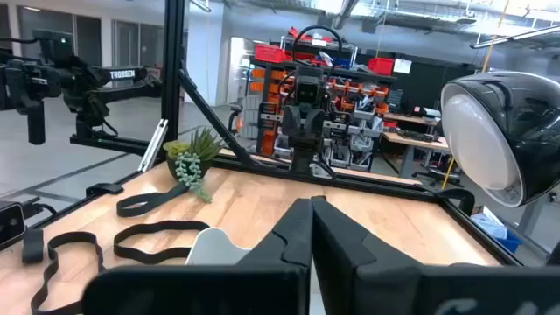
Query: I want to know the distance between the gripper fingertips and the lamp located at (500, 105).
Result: About 8.5 inches.
